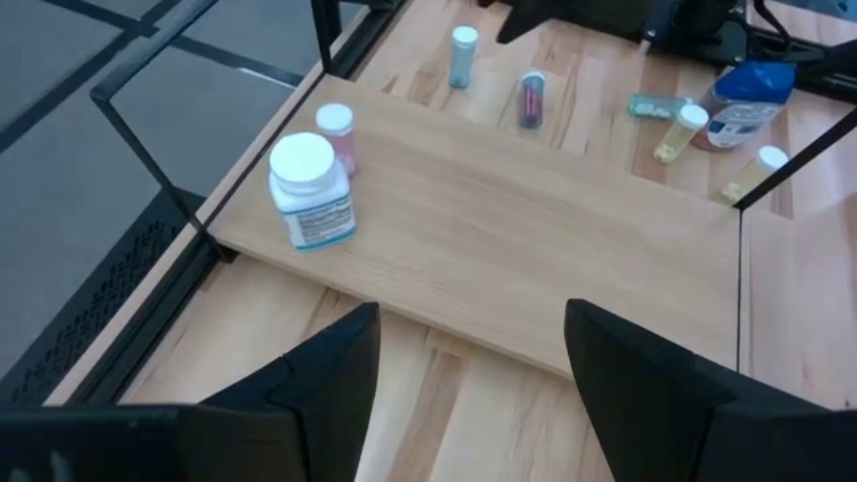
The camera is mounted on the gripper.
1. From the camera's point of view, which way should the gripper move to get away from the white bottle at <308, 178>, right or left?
Right.
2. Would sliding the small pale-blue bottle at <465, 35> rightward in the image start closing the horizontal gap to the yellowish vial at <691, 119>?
Yes.
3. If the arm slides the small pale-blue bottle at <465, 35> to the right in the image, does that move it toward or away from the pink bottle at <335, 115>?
Away from.
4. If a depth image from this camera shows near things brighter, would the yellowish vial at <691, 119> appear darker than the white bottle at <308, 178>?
Yes.
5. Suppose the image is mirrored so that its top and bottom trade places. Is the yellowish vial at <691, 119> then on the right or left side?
Right.
